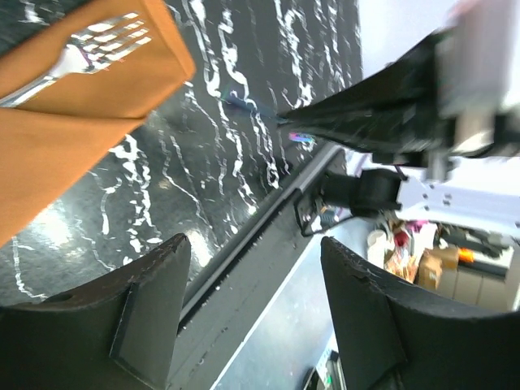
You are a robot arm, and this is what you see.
Should a person facing the camera turn right to look at the cloth at <57, 136>?

yes

If the camera rolled a full turn around its lens axis, which side of the image would the thin silvery metal utensil at <107, 41> be on, left or right?

left

To move the cloth at <57, 136> toward the frame edge it is already nearest, should the wrist yaw left or right?

right

